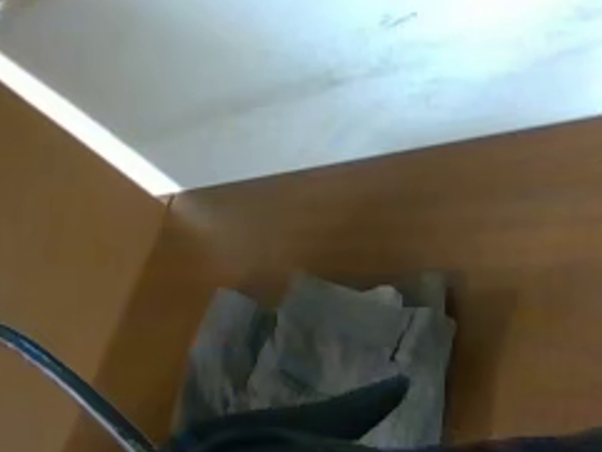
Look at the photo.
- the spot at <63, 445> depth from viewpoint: 1015 mm
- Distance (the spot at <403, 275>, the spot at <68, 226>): 471 mm
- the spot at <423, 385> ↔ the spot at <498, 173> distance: 239 mm
